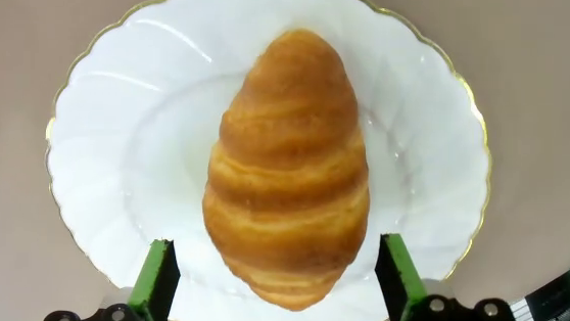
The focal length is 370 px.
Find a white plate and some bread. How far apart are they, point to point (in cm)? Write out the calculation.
White plate: pixel (116, 158), depth ~ 16.7 cm
Bread: pixel (287, 169), depth ~ 12.2 cm
Difference in the image plane ~ 7.7 cm
Depth difference = 16.7 - 12.2 = 4.5 cm
Straight-line distance = sqrt(difference in the image plane**2 + depth difference**2) = sqrt(7.7**2 + 4.5**2) = 8.9 cm
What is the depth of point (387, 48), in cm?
12.6
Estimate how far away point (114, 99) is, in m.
0.15
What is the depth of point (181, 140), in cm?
16.1
